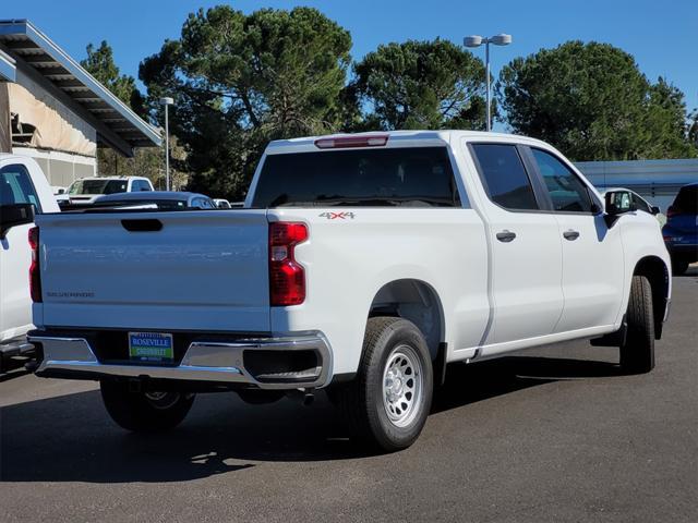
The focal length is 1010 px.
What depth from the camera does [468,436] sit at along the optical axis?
257 inches

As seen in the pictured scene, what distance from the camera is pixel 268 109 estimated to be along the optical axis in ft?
163

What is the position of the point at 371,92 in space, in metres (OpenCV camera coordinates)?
(1.20, -9.11, 54.09)

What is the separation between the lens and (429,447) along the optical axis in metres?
6.27

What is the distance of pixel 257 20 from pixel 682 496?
47437mm

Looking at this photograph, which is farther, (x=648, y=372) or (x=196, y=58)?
(x=196, y=58)

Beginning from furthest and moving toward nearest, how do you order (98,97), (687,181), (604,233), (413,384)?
(687,181) > (98,97) > (604,233) > (413,384)

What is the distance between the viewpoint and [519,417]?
707 cm

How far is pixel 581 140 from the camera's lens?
55688 millimetres

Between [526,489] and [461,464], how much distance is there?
2.00 ft

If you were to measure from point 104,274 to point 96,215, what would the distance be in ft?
1.15

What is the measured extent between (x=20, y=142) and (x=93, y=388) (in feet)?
57.2

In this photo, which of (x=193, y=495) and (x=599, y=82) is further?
(x=599, y=82)

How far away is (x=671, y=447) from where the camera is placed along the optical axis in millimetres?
6137

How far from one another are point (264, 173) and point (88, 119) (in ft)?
76.9

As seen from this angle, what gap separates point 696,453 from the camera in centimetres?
597

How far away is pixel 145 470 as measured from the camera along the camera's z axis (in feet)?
19.3

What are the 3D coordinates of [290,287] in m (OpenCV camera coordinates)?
(-0.31, 0.14, 5.36)

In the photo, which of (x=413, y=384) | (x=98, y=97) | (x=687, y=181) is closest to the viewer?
(x=413, y=384)

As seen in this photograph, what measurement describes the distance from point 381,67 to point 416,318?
158 feet

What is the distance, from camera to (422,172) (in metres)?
7.20

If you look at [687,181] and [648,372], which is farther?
[687,181]

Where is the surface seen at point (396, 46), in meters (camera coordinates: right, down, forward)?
(2.55, -11.56, 54.03)
